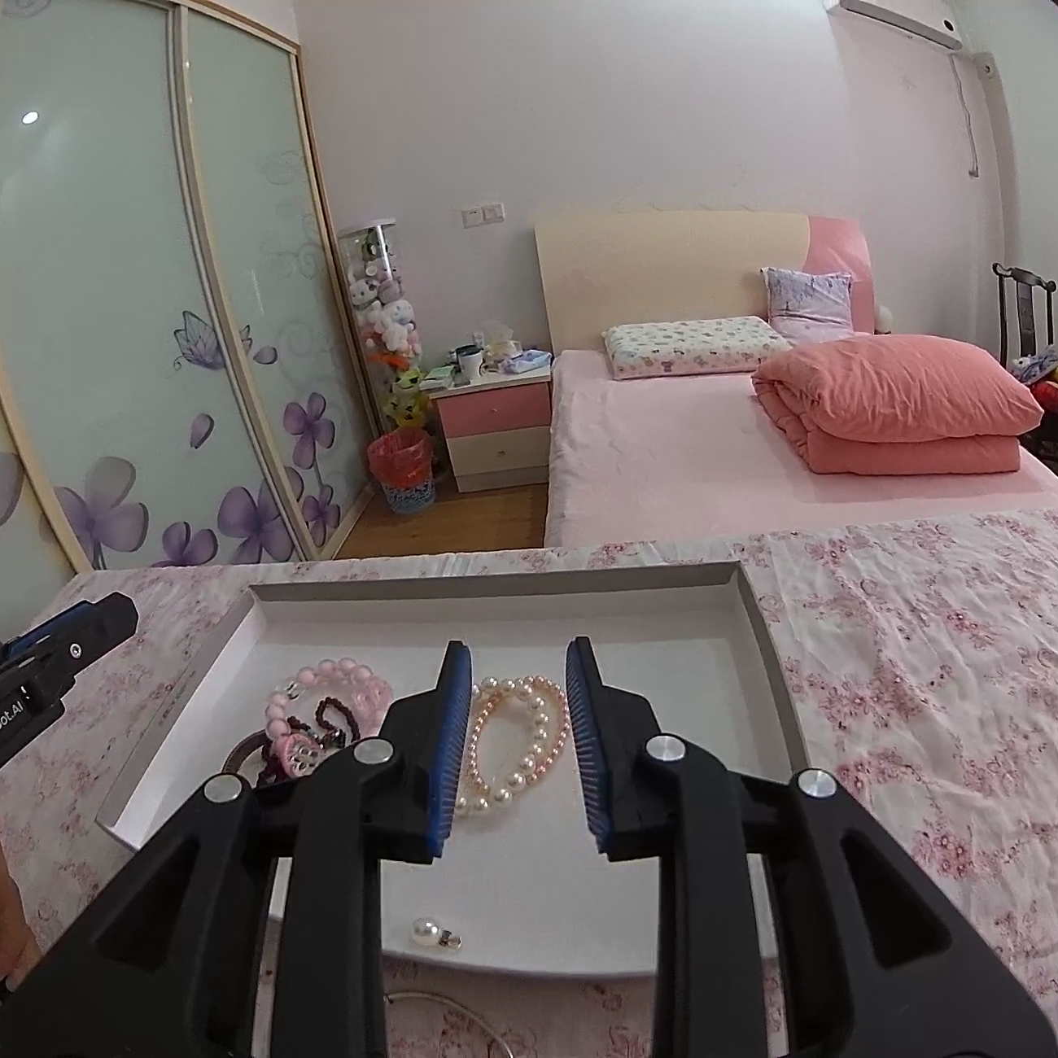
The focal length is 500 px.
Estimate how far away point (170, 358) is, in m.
1.068
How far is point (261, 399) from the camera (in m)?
1.466
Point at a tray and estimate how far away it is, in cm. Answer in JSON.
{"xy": [522, 883], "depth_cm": 16.6}
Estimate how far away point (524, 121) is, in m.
1.569
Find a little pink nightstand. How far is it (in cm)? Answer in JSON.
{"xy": [495, 420], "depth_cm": 192.0}
